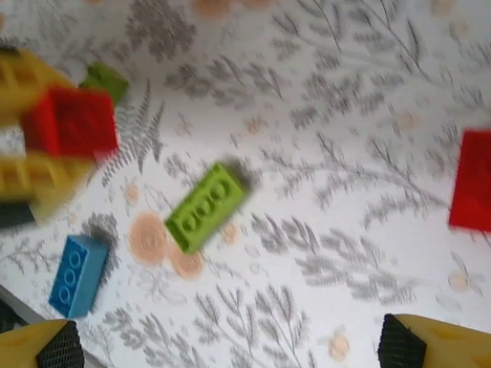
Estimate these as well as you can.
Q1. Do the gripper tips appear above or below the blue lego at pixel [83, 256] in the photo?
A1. Below

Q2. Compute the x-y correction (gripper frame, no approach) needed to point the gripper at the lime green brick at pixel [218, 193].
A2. 0.004 m left and 0.055 m down

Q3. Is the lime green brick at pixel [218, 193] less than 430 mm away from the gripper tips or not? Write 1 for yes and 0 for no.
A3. 1

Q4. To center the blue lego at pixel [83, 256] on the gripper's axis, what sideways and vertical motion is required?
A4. 0.116 m left and 0.127 m down

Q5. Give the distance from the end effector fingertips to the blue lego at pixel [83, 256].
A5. Roughly 0.270 m

